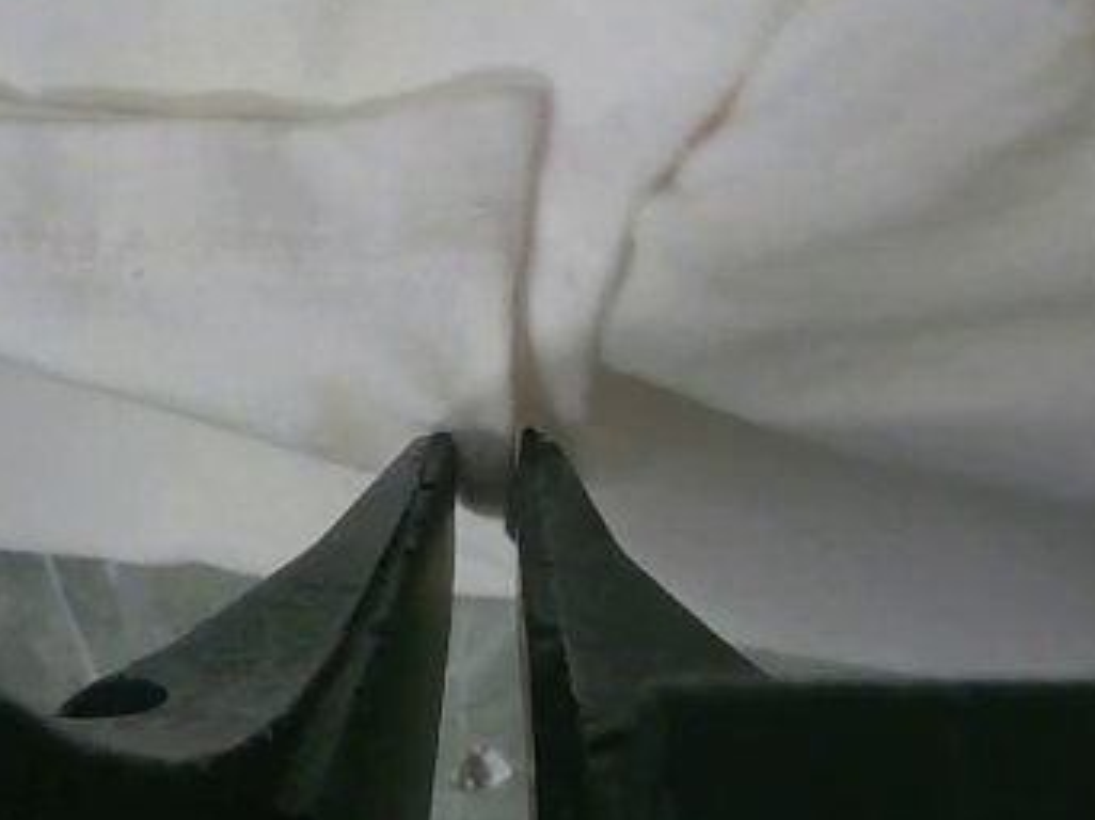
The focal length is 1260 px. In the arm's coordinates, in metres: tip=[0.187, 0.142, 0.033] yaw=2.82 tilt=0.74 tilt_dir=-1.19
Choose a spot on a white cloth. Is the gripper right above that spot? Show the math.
White cloth: pixel (875, 43)
Spot straight below the gripper: (484, 473)
Offset right in the picture ≈ 0.040 m
Offset up in the picture ≈ 0.051 m
Picture right, in the arm's axes = (cos(yaw), sin(yaw)) = (cos(2.82), sin(2.82)) = (-0.949, 0.316)
Picture up, in the arm's axes = (-sin(yaw), cos(yaw)) = (-0.316, -0.949)
Move = offset right · picture right + offset up · picture up = 0.040 · (-0.949, 0.316) + 0.051 · (-0.316, -0.949) = (-0.054, -0.036) m
New position = tip + move = (0.187, 0.142) + (-0.054, -0.036) = (0.133, 0.106) m
Distance to move = √((-0.054)² + (-0.036)²) = 0.065 m
Lined up (within 0.02 m)? 0.065 ≥ 0.02, so no
